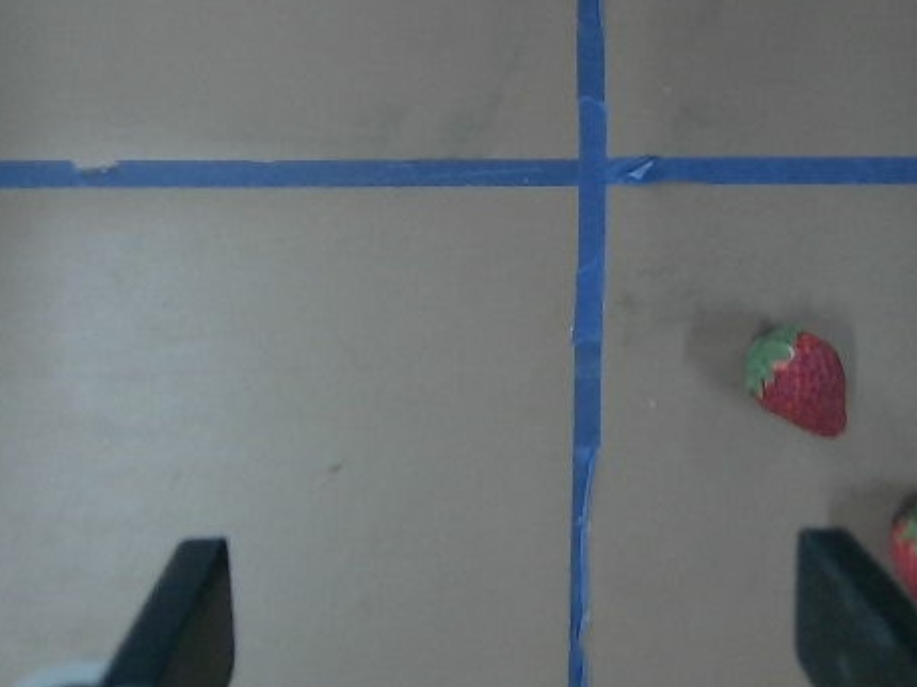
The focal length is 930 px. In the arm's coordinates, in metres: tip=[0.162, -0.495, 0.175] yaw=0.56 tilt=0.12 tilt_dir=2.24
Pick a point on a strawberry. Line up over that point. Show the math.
Strawberry: pixel (791, 367)
Going straight down, the gripper lands at: (482, 387)
Offset right in the image ~ 0.104 m
Offset up in the image ~ 0.009 m
Image right, in the arm's axes = (cos(yaw), sin(yaw)) = (cos(0.56), sin(0.56)) = (0.847, 0.531)
Image up, in the arm's axes = (-sin(yaw), cos(yaw)) = (-0.531, 0.847)
Move = offset right * image right + offset up * image up = 0.104 * (0.847, 0.531) + 0.009 * (-0.531, 0.847) = (0.083, 0.063) m
New position = tip + move = (0.162, -0.495) + (0.083, 0.063) = (0.245, -0.432) m
Length of the move = sqrt(0.083**2 + 0.063**2) = 0.104 m
Lined up to begin with (within 0.02 m)? 0.104 >= 0.02, so no
